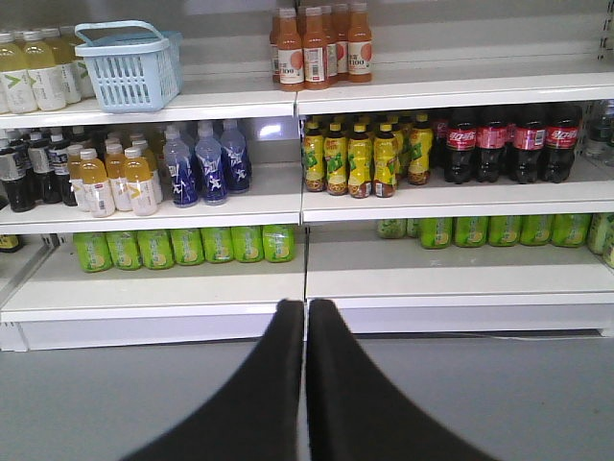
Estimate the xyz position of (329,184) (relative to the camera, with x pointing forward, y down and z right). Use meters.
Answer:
(1.350, -0.089, 0.071)

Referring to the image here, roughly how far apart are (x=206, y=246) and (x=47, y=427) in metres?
0.634

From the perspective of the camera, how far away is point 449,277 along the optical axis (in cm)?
141.1

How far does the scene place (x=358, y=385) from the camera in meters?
0.078

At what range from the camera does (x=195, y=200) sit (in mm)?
1357

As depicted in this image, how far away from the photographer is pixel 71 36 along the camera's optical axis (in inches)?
48.67

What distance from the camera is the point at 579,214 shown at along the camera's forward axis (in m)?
1.440

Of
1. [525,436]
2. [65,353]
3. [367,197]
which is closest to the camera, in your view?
[525,436]

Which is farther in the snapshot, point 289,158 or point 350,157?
point 289,158

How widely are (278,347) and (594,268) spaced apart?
158.3cm

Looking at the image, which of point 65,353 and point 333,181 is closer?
point 333,181

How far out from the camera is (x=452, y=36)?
1398 millimetres

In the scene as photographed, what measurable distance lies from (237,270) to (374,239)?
472mm

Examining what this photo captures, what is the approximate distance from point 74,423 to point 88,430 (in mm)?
53

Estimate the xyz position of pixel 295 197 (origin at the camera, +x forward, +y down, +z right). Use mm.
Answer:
(1369, -54, -28)

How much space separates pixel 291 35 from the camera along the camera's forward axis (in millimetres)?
1192

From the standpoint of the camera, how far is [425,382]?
1.269 m
